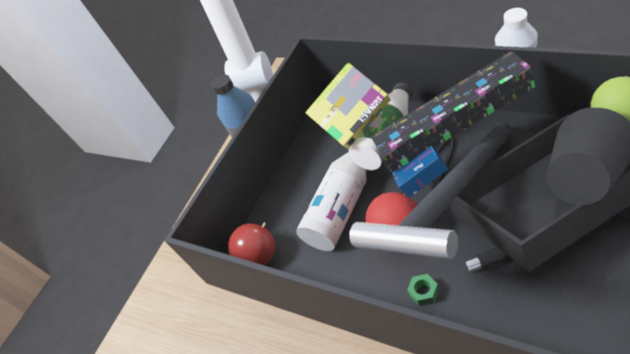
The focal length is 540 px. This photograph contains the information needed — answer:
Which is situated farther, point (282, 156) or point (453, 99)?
point (282, 156)

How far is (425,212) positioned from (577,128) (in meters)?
0.197

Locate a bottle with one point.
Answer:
(332, 204)

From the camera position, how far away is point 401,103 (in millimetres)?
778

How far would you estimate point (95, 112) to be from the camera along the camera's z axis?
85.64 inches

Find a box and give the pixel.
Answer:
[348, 105]

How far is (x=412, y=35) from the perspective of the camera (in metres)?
2.345

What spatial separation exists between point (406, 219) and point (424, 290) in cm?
15.2

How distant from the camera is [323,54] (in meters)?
0.880

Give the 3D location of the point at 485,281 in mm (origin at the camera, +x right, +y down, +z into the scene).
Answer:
(208, 127, 647)

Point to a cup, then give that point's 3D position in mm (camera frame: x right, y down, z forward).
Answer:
(591, 154), at (282, -23, 543)

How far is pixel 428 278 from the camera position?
65.5 centimetres

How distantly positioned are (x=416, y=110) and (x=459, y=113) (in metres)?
0.055

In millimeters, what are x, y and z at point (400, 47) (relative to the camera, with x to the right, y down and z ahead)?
(126, -191, 794)

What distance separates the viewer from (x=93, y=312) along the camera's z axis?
6.370ft

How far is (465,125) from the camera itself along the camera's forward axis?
68.0 centimetres

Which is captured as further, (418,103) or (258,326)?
(418,103)

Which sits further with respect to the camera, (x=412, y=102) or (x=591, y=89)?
(x=412, y=102)

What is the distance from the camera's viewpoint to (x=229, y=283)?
726 millimetres

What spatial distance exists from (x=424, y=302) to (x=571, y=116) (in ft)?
0.918
